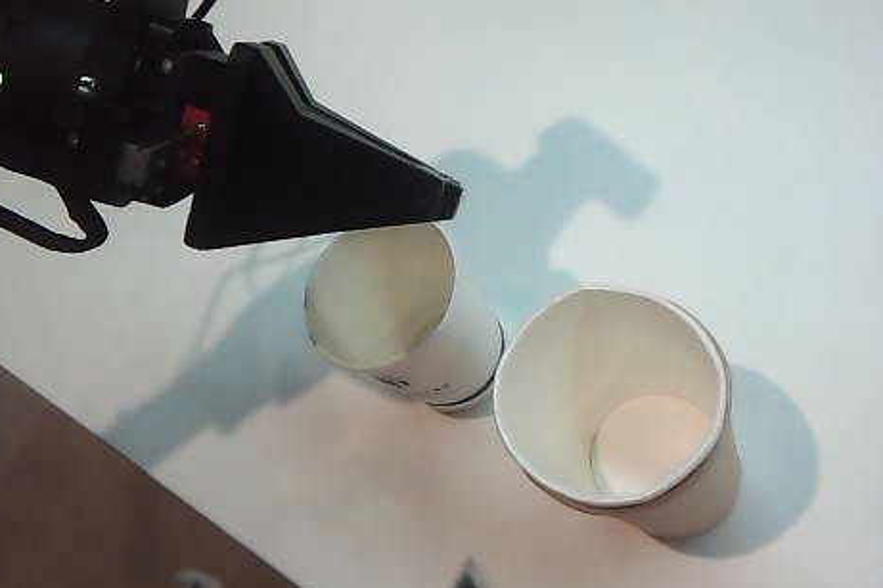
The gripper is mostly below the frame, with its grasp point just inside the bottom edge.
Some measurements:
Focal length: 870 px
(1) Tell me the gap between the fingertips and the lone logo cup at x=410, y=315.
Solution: 12.8 in.
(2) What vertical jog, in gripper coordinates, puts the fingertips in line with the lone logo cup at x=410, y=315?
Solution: 6.6 in down.
